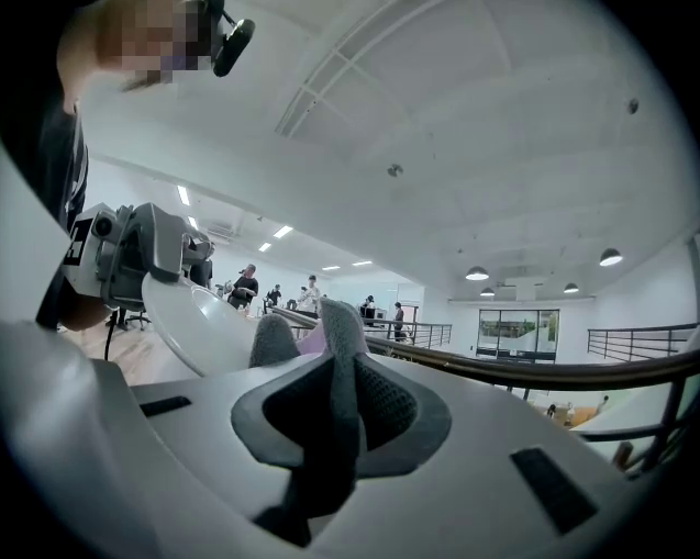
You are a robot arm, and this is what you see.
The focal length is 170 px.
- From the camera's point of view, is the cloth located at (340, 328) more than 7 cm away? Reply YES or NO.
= YES
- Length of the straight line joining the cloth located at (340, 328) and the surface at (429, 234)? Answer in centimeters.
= 481
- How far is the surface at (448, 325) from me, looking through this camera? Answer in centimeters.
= 636
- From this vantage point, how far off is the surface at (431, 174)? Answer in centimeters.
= 251
